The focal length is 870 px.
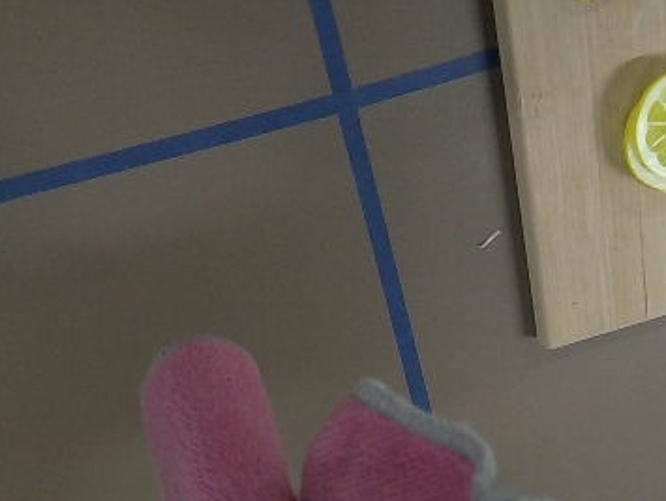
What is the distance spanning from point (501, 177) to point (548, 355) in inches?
4.64

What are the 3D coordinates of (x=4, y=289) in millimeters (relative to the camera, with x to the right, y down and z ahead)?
(-154, 19, 435)

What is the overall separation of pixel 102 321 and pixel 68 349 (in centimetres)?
2.2

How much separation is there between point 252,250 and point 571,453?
24.6cm

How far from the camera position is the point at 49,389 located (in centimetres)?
45.6

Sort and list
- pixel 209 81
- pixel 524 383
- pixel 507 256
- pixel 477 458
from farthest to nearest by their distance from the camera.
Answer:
pixel 524 383
pixel 507 256
pixel 209 81
pixel 477 458

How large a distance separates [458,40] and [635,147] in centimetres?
10.5

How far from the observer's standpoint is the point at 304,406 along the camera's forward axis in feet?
1.60

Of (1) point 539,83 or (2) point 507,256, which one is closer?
(1) point 539,83

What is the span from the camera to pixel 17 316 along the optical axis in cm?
44.0

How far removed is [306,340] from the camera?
47.5cm

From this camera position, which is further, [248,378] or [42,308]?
[42,308]

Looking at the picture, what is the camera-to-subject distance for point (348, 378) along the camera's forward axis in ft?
1.60

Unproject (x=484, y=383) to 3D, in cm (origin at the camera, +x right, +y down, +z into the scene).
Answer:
(8.9, 7.9, 50.7)

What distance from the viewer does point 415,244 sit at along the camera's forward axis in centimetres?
46.7

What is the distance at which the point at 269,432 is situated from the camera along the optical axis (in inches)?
7.98

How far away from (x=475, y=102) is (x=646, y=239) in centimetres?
12.8

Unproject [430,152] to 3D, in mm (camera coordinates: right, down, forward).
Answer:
(51, -51, 451)

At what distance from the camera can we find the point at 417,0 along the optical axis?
1.390 feet

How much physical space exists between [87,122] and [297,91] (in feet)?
0.32

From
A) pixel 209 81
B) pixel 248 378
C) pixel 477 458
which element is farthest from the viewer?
pixel 209 81

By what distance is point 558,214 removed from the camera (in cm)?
46.0
